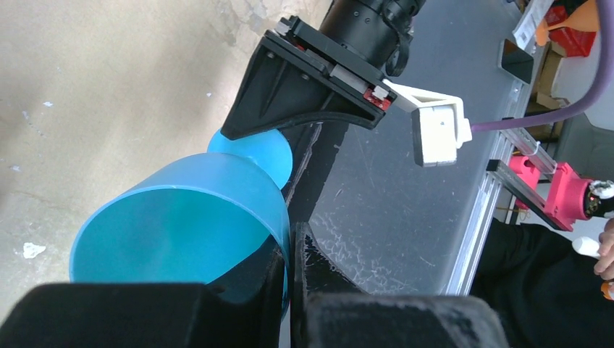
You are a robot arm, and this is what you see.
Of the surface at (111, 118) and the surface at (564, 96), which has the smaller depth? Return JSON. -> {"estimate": "surface at (111, 118)"}
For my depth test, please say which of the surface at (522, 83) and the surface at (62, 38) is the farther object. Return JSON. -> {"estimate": "surface at (522, 83)"}
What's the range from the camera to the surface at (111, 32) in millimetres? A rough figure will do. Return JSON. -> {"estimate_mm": 343}
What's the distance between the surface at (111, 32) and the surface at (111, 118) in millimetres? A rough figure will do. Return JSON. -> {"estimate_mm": 95}
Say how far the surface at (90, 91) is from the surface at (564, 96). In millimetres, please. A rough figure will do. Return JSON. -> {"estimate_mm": 2818}
